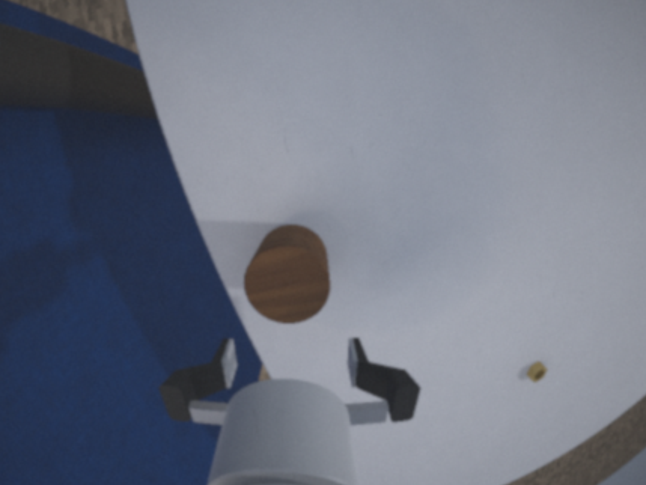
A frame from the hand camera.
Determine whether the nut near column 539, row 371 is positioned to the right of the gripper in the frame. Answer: Yep.
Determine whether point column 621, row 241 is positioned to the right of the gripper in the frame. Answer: Yep.
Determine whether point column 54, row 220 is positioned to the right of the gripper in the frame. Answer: Nope.
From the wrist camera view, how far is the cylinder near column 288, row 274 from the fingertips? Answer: ~4.9 centimetres.
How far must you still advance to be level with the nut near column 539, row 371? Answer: ~4.3 centimetres.
